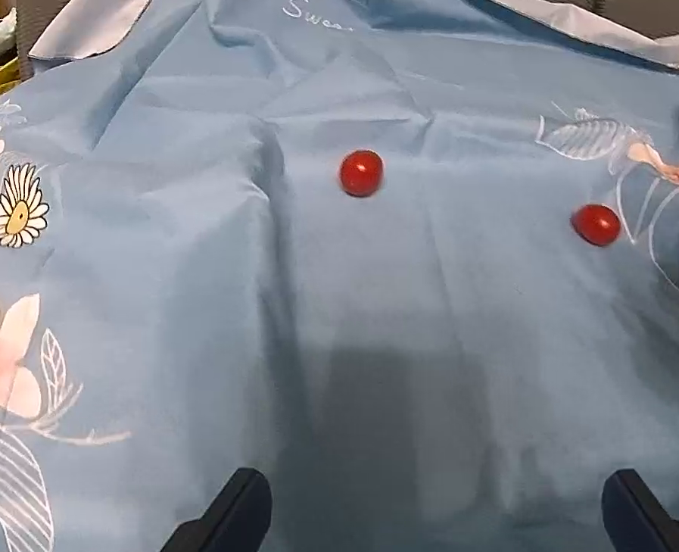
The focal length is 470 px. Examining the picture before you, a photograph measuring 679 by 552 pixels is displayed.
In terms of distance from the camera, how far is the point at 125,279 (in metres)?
0.224

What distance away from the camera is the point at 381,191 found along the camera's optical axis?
28.2 centimetres

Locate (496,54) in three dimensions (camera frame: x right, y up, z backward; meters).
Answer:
(0.163, 0.262, -0.470)

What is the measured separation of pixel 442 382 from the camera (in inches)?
7.71

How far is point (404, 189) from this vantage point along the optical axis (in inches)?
11.18

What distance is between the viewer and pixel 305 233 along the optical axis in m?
0.254

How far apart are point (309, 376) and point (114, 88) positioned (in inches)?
12.07

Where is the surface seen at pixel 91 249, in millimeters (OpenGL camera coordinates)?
(-140, 20, -235)

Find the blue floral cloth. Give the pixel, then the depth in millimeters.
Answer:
(441, 325), 217 millimeters

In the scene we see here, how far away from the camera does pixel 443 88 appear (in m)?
0.371

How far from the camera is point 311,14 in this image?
0.480 metres

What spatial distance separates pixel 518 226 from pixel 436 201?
0.052 m

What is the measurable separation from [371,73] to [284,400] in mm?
262

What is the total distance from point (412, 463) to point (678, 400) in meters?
0.149

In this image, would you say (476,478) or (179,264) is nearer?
(476,478)

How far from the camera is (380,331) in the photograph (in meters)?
0.213

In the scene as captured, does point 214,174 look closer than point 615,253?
Yes
